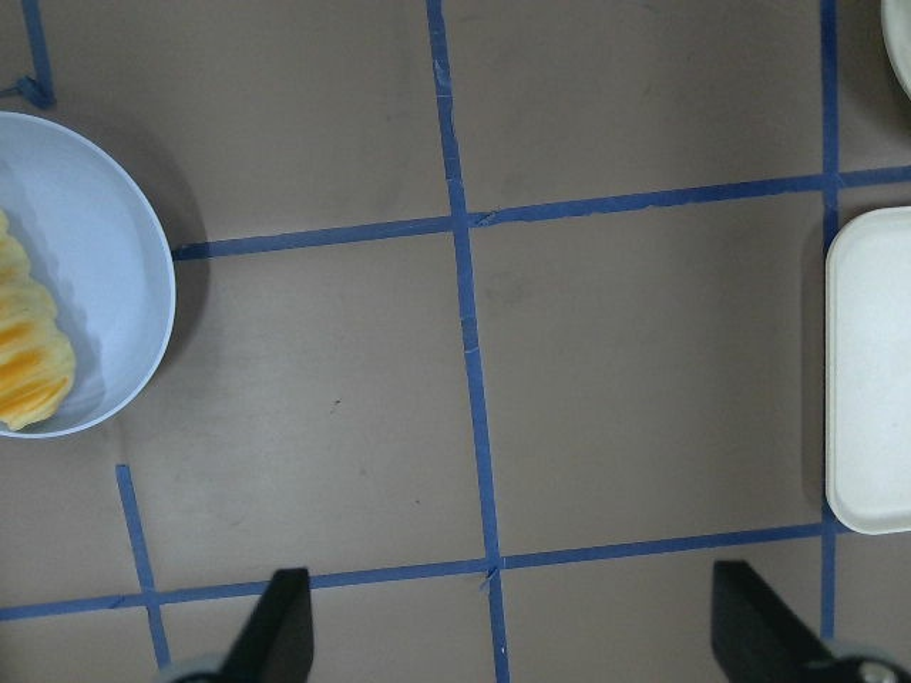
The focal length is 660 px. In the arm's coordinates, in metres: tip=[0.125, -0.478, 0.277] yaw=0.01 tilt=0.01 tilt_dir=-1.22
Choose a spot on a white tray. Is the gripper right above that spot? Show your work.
White tray: pixel (869, 269)
Where the gripper would land: (475, 375)
Offset right in the picture ≈ 0.256 m
Offset up in the picture ≈ 0.064 m
Picture right, in the arm's axes = (cos(yaw), sin(yaw)) = (cos(0.01), sin(0.01)) = (1.000, 0.010)
Picture up, in the arm's axes = (-sin(yaw), cos(yaw)) = (-0.010, 1.000)
Move = offset right · picture right + offset up · picture up = 0.256 · (1.000, 0.010) + 0.064 · (-0.010, 1.000) = (0.255, 0.067) m
New position = tip + move = (0.125, -0.478) + (0.255, 0.067) = (0.380, -0.411) m
Length of the move = √(0.255² + 0.067²) = 0.264 m
Lined up (within 0.02 m)? 0.264 ≥ 0.02, so no
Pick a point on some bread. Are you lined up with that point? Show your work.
Bread: pixel (36, 352)
Where the gripper would land: (475, 375)
Offset right in the picture ≈ -0.269 m
Offset up in the picture ≈ 0.028 m
Picture right, in the arm's axes = (cos(yaw), sin(yaw)) = (cos(0.01), sin(0.01)) = (1.000, 0.010)
Picture up, in the arm's axes = (-sin(yaw), cos(yaw)) = (-0.010, 1.000)
Move = offset right · picture right + offset up · picture up = -0.269 · (1.000, 0.010) + 0.028 · (-0.010, 1.000) = (-0.269, 0.025) m
New position = tip + move = (0.125, -0.478) + (-0.269, 0.025) = (-0.144, -0.453) m
Length of the move = √((-0.269)² + 0.025²) = 0.270 m
Lined up (within 0.02 m)? 0.270 ≥ 0.02, so no
